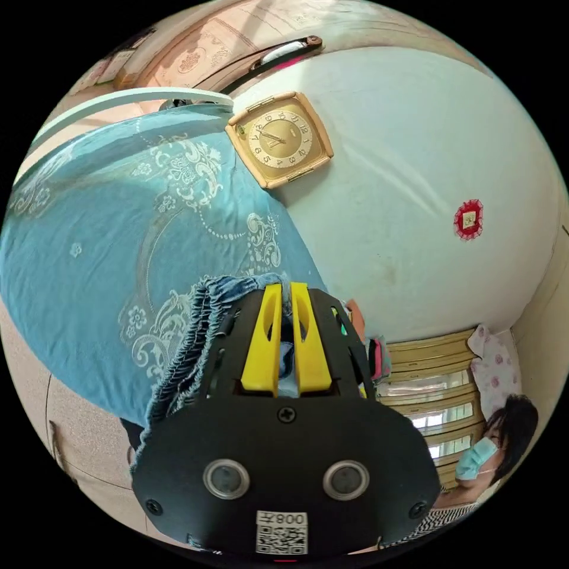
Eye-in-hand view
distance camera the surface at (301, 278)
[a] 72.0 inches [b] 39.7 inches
[b] 39.7 inches
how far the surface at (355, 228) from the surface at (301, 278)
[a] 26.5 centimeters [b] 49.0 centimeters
[b] 49.0 centimeters
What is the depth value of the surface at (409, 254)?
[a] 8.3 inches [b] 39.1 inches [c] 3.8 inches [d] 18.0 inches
[b] 39.1 inches
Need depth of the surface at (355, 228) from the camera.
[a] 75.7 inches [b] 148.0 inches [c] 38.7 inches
[c] 38.7 inches
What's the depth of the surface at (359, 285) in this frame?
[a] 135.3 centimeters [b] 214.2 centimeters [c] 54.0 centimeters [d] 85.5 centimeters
[a] 135.3 centimeters
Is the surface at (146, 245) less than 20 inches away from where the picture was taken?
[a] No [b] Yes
[b] Yes
